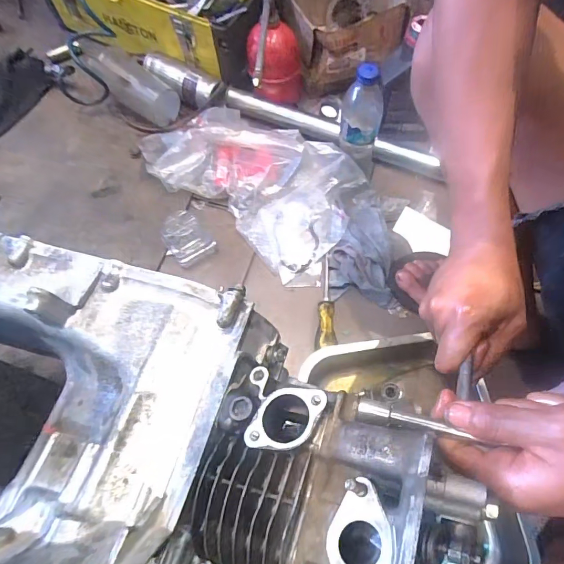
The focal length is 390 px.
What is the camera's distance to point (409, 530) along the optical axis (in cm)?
17.4

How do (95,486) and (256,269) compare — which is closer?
(95,486)

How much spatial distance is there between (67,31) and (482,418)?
119.2 centimetres

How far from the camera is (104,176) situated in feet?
2.628

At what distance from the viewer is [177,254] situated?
2.289 ft

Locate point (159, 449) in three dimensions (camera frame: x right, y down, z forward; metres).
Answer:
(-0.072, 0.102, 0.240)

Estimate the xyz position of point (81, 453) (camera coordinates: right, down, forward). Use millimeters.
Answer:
(-119, 105, 247)

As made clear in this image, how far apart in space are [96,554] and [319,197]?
55.0 cm

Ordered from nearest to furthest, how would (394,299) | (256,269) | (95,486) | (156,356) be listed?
(95,486) → (156,356) → (394,299) → (256,269)

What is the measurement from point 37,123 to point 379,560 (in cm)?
98.4

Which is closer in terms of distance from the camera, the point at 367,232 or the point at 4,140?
the point at 367,232

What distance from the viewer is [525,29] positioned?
26.3 cm

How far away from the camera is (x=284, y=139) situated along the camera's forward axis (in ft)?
2.356

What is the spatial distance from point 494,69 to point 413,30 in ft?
1.546

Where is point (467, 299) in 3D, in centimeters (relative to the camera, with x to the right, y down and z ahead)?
(13.3, 1.3, 26.4)

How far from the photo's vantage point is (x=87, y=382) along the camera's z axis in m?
0.276

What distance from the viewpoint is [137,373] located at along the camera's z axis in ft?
0.846

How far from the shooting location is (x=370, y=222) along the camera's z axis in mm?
645

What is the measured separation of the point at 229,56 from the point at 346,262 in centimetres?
47.1

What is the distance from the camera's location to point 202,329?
0.274 metres

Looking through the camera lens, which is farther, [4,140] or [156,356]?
[4,140]

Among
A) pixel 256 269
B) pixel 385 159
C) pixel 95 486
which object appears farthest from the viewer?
pixel 385 159

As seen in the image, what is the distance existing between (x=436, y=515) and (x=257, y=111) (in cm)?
80.5
